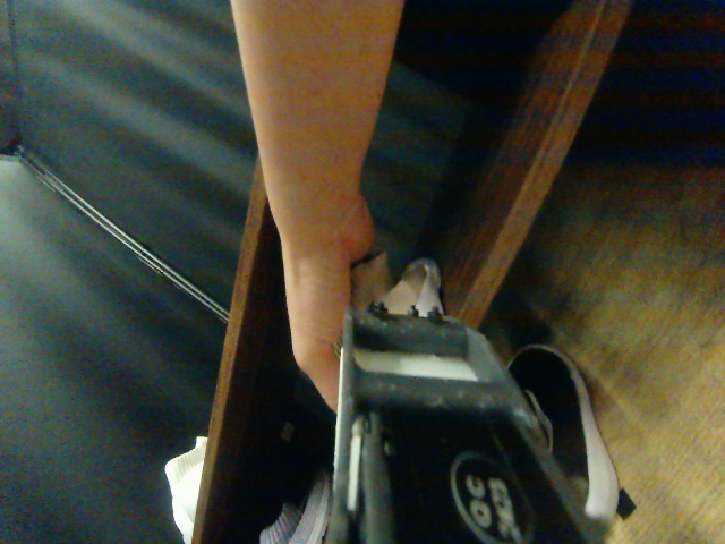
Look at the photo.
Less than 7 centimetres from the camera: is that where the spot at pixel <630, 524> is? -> no
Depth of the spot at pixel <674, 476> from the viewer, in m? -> 0.149
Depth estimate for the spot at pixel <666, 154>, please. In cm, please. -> 22.6
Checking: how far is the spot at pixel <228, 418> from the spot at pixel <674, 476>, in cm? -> 24.6
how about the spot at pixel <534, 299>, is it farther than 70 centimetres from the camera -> no
